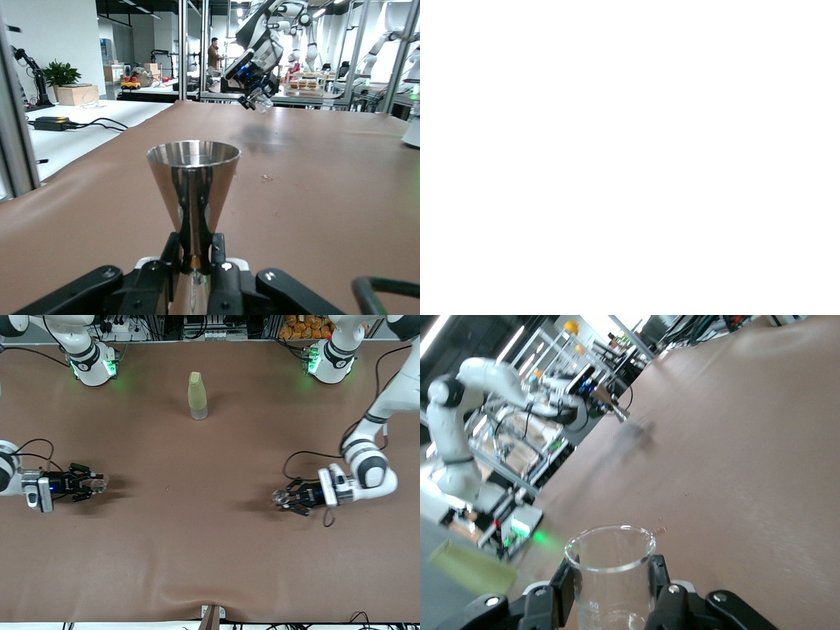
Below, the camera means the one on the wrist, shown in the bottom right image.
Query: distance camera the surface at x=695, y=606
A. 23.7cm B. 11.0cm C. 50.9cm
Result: B. 11.0cm
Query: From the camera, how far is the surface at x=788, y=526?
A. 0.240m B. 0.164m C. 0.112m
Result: A. 0.240m
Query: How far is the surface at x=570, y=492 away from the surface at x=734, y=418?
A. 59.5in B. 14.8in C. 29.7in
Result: C. 29.7in
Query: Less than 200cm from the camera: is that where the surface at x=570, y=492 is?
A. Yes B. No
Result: A. Yes
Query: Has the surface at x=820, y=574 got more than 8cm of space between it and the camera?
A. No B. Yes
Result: B. Yes
